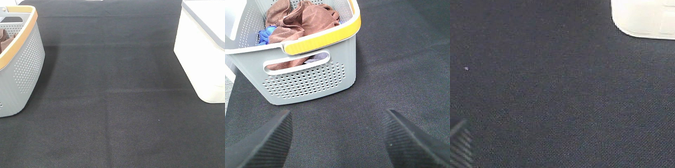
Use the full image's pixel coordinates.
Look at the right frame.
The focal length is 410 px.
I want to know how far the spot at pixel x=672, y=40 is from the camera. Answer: 44.5cm
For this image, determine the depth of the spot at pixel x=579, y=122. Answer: 39.7cm
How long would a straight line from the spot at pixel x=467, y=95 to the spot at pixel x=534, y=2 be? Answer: 13.8cm
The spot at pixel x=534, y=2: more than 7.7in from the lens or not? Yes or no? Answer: yes
